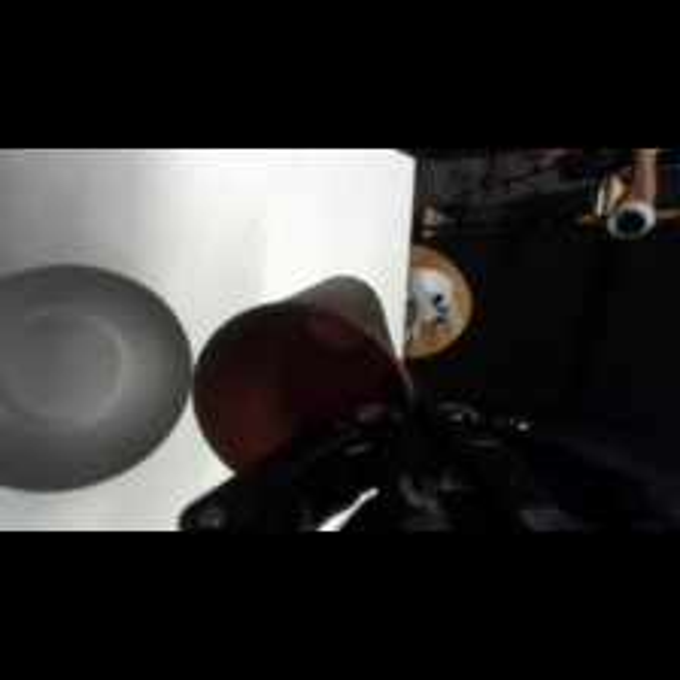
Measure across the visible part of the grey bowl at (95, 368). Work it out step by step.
Physical size ~ 16.5 cm
Edges: (95, 271), (95, 481)
Size in the image = 481 - 271 = 210 px
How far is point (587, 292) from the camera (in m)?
0.715
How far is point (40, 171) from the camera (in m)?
0.295
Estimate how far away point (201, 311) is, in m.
0.390
